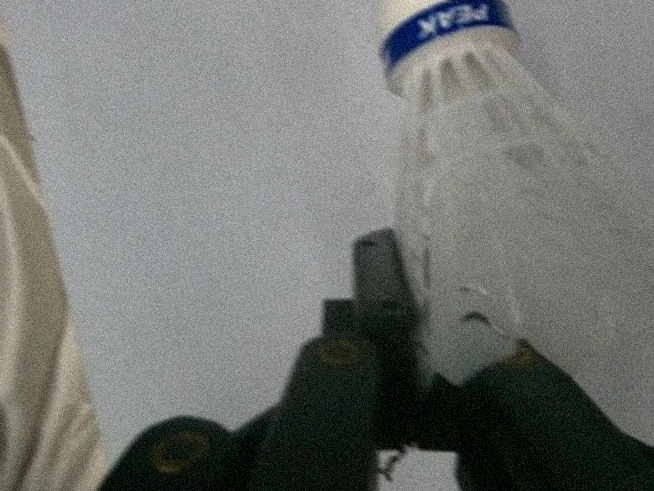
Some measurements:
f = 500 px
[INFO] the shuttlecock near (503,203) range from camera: 2.7 in
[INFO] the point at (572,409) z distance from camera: 2.4 in
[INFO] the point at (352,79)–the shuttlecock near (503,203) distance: 5.0 in
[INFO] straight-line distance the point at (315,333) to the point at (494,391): 5.0 in
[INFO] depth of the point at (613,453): 2.1 in
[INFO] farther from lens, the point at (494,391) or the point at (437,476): the point at (437,476)
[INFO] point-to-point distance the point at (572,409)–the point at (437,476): 5.4 in
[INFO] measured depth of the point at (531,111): 2.6 in
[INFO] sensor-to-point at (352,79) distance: 7.2 in
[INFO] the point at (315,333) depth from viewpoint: 7.4 in
